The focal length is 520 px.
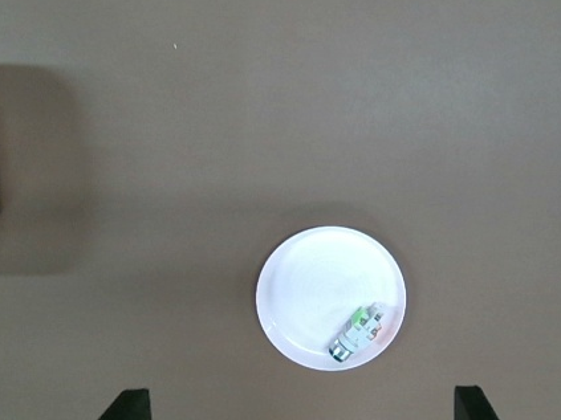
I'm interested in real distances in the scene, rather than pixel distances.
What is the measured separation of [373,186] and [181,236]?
246 mm

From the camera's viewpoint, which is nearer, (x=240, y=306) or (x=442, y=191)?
(x=442, y=191)

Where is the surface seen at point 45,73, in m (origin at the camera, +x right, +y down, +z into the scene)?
(-0.279, -0.164, 0.645)

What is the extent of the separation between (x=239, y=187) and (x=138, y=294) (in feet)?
0.623

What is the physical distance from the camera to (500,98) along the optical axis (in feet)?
1.931

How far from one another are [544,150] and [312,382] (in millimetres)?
413

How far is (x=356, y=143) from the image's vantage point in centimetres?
61.5

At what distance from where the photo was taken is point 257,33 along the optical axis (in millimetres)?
610

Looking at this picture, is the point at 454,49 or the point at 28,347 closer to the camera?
the point at 454,49

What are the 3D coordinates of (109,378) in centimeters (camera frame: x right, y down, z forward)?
(-22.1, 21.9, 69.3)

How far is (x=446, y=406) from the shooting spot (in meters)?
0.649

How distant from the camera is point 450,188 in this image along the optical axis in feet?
2.002

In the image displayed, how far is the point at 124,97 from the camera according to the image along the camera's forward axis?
63.9 cm

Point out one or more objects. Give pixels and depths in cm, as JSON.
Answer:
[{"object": "pink plate", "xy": [303, 288], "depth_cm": 64.2}]

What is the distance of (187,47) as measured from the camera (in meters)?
0.622

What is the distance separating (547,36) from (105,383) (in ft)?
2.305

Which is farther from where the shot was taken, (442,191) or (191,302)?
(191,302)

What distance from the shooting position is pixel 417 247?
62.5 centimetres
